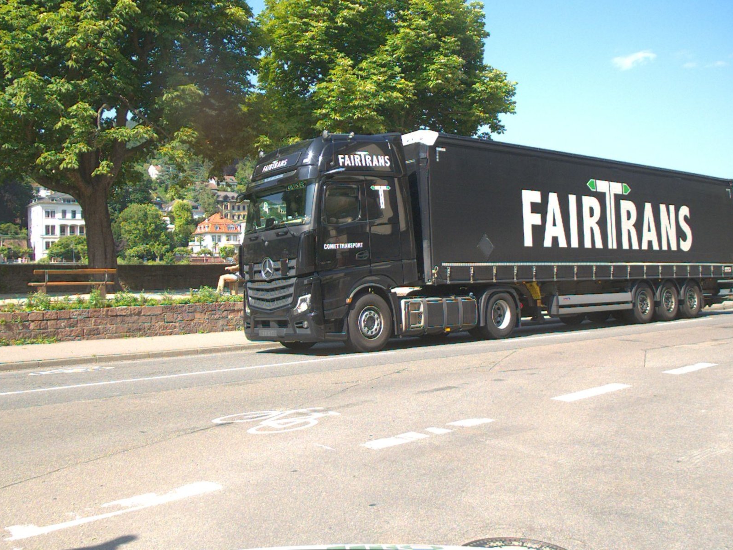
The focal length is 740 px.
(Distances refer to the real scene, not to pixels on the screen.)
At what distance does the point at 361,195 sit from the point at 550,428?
7.77m

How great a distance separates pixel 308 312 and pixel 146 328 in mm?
5461

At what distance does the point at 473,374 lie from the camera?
1040cm

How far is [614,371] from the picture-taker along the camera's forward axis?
1041cm

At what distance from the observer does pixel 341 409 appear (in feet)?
26.1

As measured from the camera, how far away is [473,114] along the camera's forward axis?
2868 cm

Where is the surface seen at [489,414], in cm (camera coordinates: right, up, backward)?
(125, -135, -759)

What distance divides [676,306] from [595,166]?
523 centimetres

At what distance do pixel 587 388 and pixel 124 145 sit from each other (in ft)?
61.8

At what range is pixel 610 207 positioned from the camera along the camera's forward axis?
61.8ft

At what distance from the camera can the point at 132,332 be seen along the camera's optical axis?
16.7m

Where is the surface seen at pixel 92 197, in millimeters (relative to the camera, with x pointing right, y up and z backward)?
(-8606, 2327, -23003)

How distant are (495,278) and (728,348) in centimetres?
457

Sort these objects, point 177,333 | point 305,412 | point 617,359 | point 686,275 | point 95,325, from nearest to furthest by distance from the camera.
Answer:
point 305,412
point 617,359
point 95,325
point 177,333
point 686,275

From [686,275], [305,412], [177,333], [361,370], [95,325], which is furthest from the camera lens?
[686,275]

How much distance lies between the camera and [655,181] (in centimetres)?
2026

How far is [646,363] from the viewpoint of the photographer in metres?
11.4

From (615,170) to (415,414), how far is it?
43.6ft

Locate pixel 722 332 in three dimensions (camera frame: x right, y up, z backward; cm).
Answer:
(759, -118, -1601)

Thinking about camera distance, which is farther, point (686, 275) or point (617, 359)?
point (686, 275)

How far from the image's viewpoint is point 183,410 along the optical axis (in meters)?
7.90

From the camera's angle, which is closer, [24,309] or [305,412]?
[305,412]

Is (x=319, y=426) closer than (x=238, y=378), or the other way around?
(x=319, y=426)
